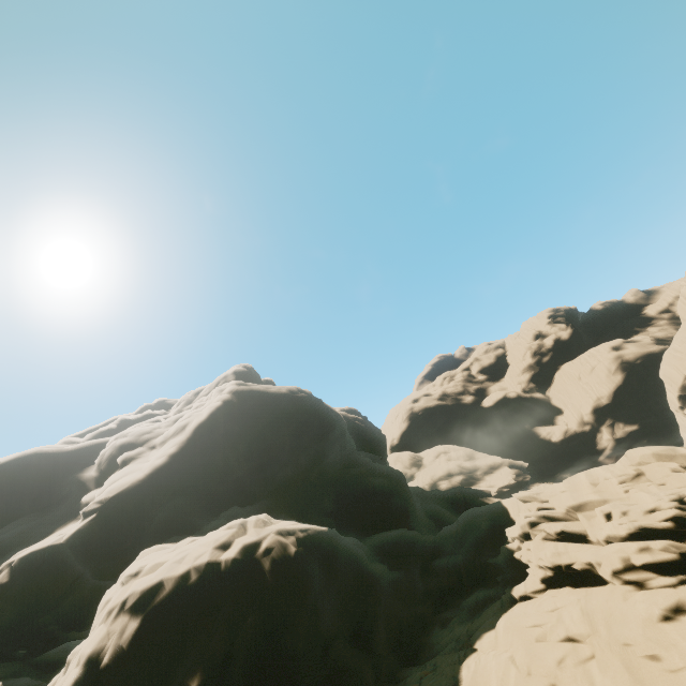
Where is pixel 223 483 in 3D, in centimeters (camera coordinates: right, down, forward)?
(-874, 1031, 2509)

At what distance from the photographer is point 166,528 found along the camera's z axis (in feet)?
60.8

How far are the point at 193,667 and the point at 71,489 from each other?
26623 mm

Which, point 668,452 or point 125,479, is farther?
point 125,479

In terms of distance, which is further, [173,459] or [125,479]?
[173,459]

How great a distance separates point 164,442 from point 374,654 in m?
21.6

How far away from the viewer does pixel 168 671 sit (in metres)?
9.88

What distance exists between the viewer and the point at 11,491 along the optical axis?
2853cm

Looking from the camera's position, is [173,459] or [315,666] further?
[173,459]

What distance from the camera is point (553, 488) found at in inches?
626

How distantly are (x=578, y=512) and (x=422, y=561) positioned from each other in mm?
10932

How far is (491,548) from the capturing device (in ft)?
57.5

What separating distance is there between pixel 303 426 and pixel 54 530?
1767 cm

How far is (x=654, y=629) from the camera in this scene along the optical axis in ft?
26.2

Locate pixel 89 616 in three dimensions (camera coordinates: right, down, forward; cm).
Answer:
(-1199, 1295, 1622)

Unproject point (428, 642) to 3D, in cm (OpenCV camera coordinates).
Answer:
(351, 1234, 1413)

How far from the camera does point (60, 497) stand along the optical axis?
2891 centimetres

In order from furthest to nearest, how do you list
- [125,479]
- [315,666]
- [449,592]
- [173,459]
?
1. [173,459]
2. [125,479]
3. [449,592]
4. [315,666]

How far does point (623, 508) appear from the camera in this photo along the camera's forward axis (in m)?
11.9

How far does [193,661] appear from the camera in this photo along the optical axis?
9.81 metres

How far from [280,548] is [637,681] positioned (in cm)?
1047

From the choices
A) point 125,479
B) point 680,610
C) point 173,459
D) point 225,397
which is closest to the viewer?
point 680,610

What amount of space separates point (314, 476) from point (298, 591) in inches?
676
